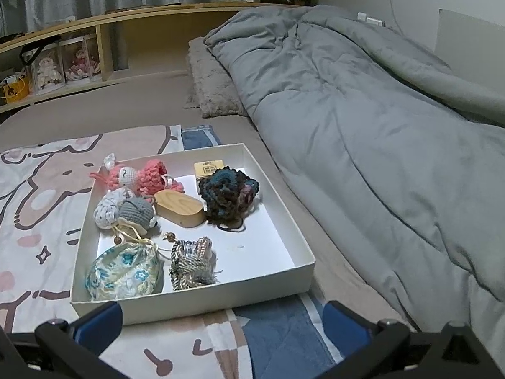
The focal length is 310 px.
**Question:** Planning a pinch grasp: is the grey crochet ball at column 135, row 210 narrower than the 3 cm finger gap? Yes or no?
**Answer:** No.

**Question:** camera to the grey crochet ball at column 135, row 210 distance pls
Reply in plain English.
**Answer:** I'd say 40.1 cm.

**Question:** What's the depth of the grey duvet at column 426, row 173 in this frame? Reply in plain English.
**Answer:** About 31.7 cm from the camera.

**Question:** In the actual world, the grey crochet ball at column 135, row 210 is how far from the pink knitted toy at column 152, row 179? Reply in plain English.
**Answer:** Roughly 9.2 cm.

